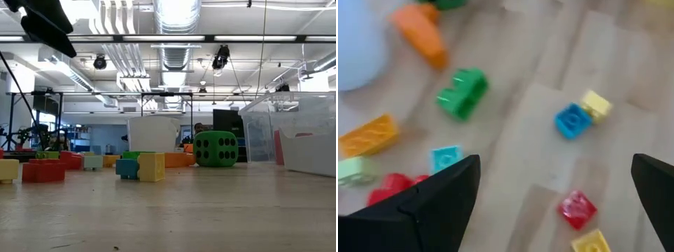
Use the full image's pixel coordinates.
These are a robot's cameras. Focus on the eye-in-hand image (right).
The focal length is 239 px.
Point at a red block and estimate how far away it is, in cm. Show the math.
Location: (576, 207)
Endpoints: (566, 198), (589, 221)
Apparent size = sqrt((589 - 566)^2 + (221 - 198)^2) = 33 px
Physical size: about 3.3 cm
Depth = focal length * physical size / apparent size = 239 * 3.3 / 33 = 23.9 cm
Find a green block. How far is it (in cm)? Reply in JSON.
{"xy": [462, 93], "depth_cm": 28.4}
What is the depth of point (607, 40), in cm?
35.6
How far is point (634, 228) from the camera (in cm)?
26.6
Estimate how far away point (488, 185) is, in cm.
27.8
